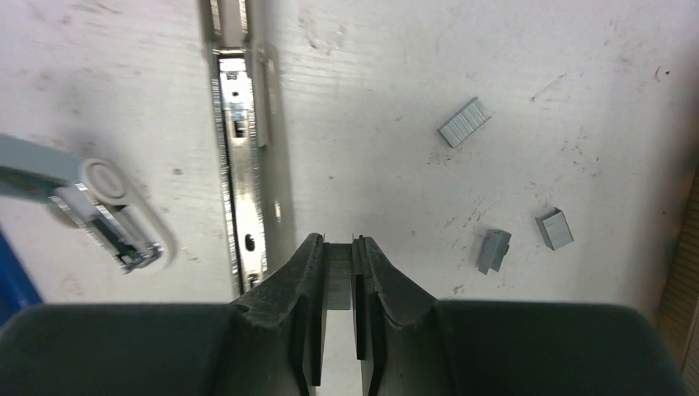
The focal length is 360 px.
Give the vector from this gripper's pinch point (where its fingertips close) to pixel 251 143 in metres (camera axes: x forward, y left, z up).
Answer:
(0.011, 0.040, 0.043)

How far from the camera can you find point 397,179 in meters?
0.194

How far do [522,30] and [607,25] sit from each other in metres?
0.043

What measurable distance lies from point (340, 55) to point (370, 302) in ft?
0.444

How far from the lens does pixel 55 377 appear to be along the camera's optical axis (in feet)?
0.096

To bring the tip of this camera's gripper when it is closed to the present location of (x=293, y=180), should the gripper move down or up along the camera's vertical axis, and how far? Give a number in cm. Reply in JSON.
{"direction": "up", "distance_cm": 2.7}

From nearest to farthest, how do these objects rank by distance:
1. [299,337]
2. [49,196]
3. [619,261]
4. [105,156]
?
[299,337]
[49,196]
[105,156]
[619,261]

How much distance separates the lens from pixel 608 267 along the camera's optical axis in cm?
21.2

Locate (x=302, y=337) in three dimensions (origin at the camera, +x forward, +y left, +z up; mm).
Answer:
(70, 9, -28)

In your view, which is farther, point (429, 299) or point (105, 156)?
point (105, 156)

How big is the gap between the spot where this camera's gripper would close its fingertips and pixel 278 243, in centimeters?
6.3

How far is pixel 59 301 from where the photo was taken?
8.14 inches

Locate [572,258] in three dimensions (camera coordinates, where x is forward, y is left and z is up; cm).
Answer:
(21.0, -13.3, -3.6)

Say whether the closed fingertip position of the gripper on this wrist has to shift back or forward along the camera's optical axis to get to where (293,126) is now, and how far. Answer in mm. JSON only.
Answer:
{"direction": "forward", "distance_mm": 36}

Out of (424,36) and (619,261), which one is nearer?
(424,36)

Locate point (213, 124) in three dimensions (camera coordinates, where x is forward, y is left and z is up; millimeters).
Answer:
(184, 69, 38)

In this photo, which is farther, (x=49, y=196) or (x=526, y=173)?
(x=526, y=173)

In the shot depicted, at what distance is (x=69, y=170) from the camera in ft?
0.528

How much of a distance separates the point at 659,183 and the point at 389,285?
0.202 meters

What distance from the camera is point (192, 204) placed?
19.4 cm

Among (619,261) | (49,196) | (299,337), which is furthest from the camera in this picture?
(619,261)

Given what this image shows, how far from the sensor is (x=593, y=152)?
0.194 m

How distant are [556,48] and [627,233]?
11.6 cm

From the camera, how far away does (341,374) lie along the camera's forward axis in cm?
22.6

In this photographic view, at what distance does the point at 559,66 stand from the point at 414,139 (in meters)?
0.082

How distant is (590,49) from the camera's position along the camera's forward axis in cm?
18.0

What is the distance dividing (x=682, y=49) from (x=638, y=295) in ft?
0.463
